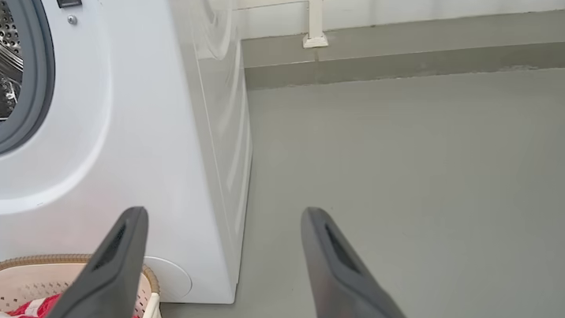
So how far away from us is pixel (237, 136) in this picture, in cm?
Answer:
63.5 cm.
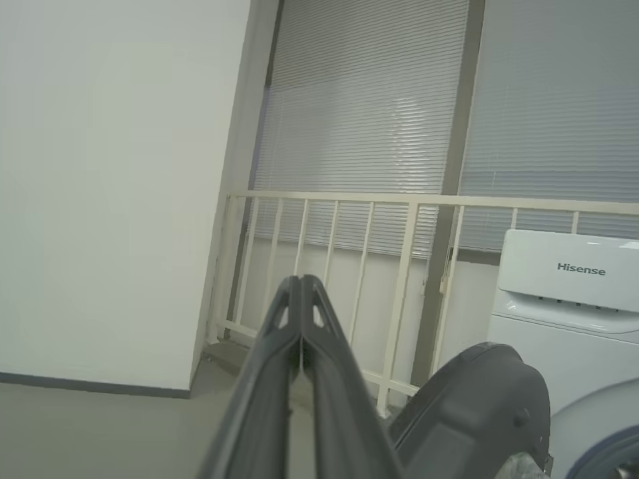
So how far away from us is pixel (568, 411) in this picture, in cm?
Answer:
43.8 cm.
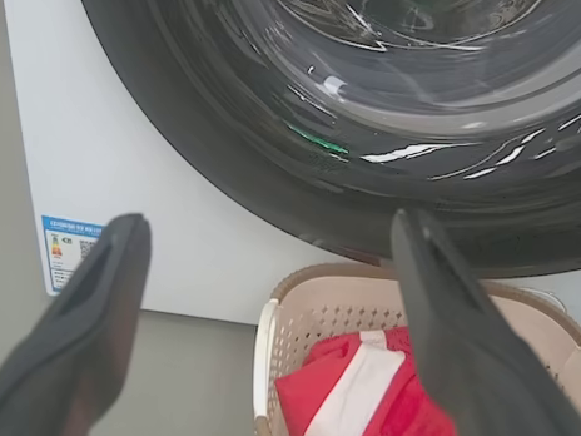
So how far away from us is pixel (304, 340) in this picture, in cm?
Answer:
58.5 cm.
